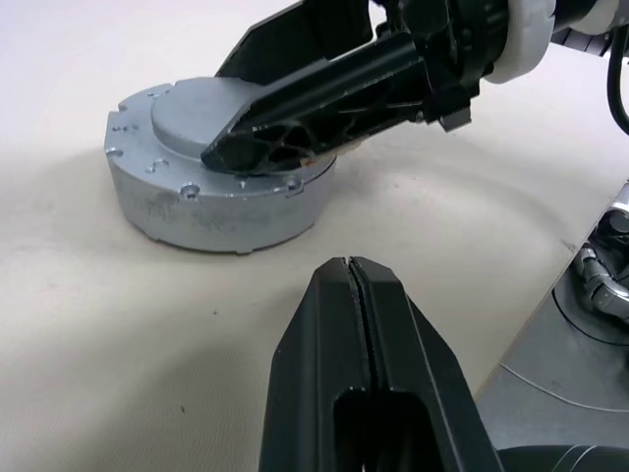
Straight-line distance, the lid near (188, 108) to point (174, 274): 2.4 in.
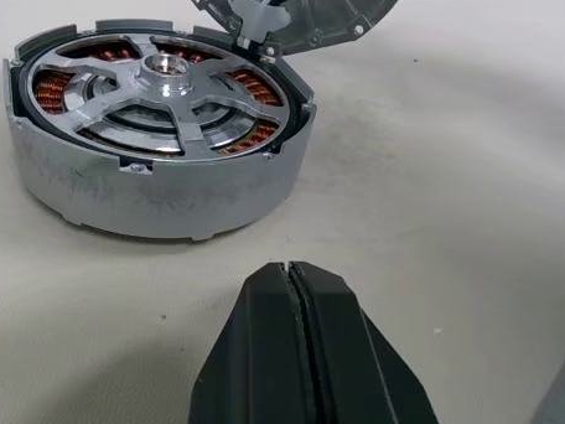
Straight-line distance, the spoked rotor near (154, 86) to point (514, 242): 5.1 in.
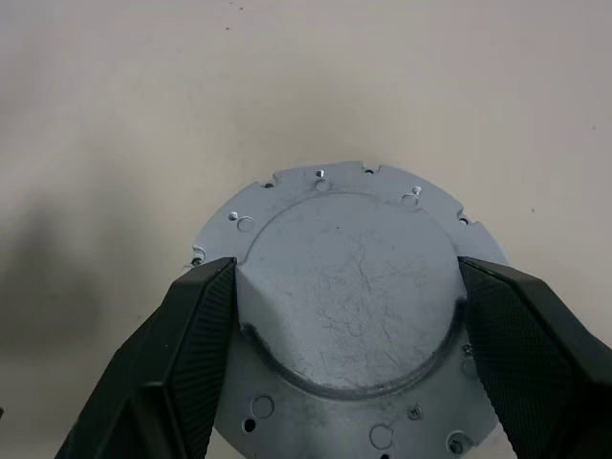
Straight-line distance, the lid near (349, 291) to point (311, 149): 3.3 in.
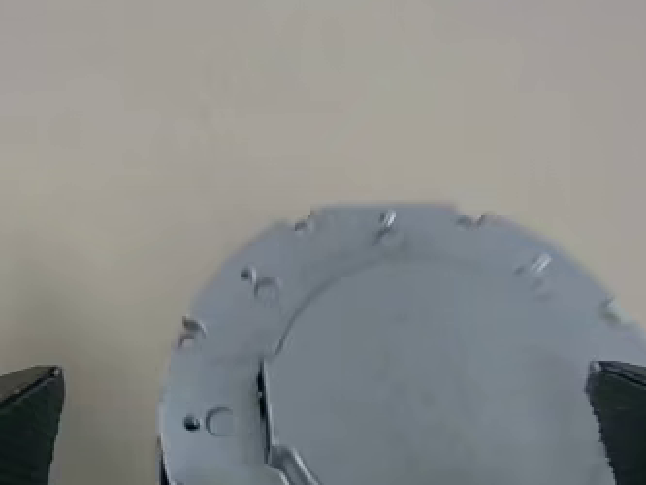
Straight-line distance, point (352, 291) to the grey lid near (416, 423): 1.1 in.
